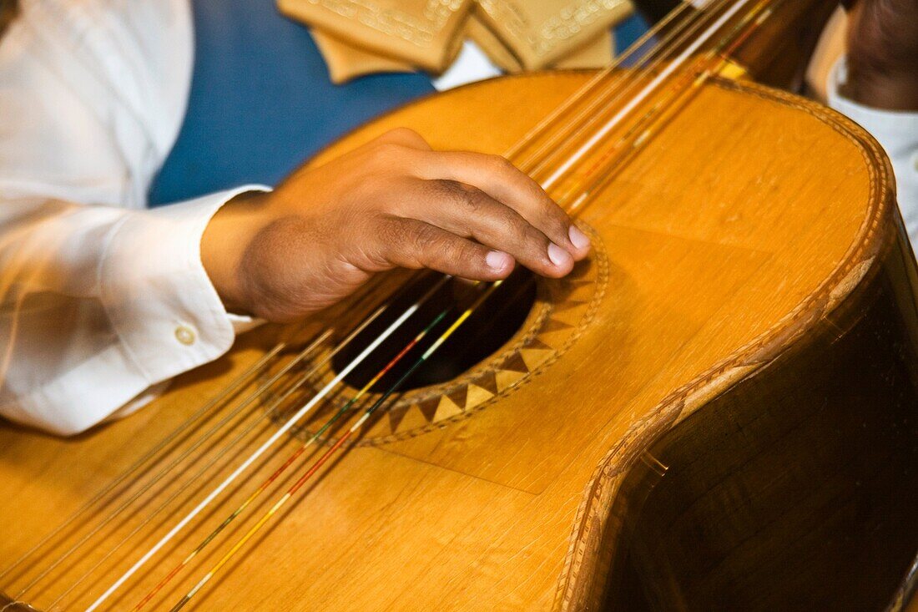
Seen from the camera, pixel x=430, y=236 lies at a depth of 559 millimetres.
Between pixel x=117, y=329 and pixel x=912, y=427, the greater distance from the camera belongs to pixel x=117, y=329.
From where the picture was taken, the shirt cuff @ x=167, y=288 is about 643 millimetres away.
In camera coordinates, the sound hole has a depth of 612 millimetres.
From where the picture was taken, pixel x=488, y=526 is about 494 millimetres away.
